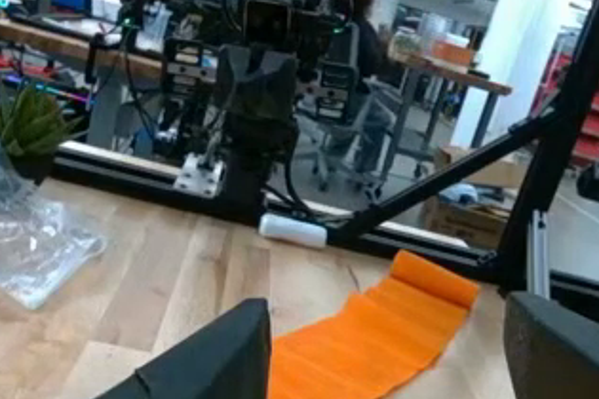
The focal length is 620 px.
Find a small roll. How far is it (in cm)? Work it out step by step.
Pixel: (284, 228)
Opposite edges: (261, 224), (326, 238)
Span in pixels = √((326 - 261)² + (238 - 224)²) = 66 px
Physical span ≈ 8.2 cm
Distance from the camera = focal length · physical span / span in pixels = 620 · 8.2 / 66 = 77.0 cm
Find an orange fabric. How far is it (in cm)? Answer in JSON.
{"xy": [360, 352], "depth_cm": 53.6}
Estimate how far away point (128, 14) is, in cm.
235.3
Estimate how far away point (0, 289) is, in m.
0.471
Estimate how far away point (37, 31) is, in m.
2.066
